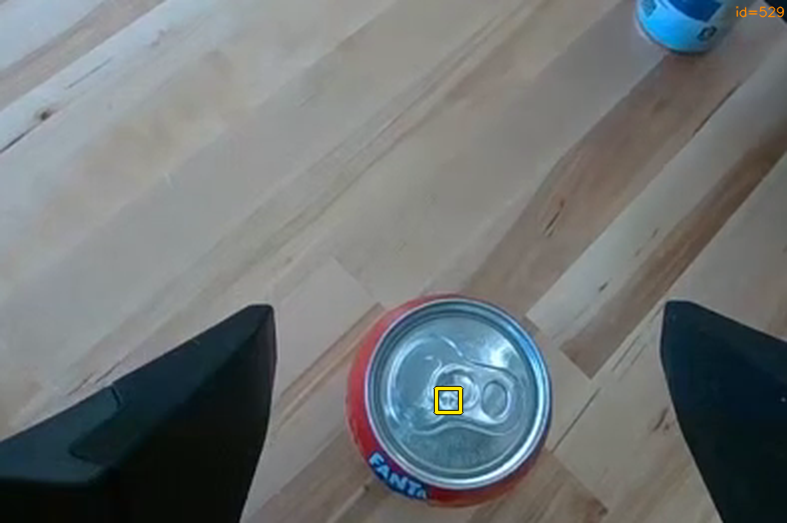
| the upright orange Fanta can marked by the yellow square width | 6 centimetres |
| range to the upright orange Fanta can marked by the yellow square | 19 centimetres |
